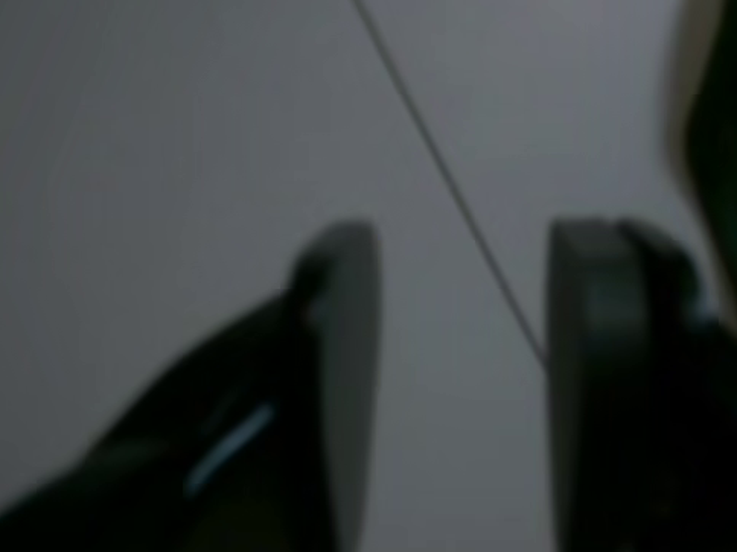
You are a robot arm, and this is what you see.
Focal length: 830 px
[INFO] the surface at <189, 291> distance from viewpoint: 20.1cm.
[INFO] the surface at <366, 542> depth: 18.5cm.
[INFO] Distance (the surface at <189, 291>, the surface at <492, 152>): 7.7cm.
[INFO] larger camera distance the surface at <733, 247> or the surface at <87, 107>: The surface at <87, 107>.
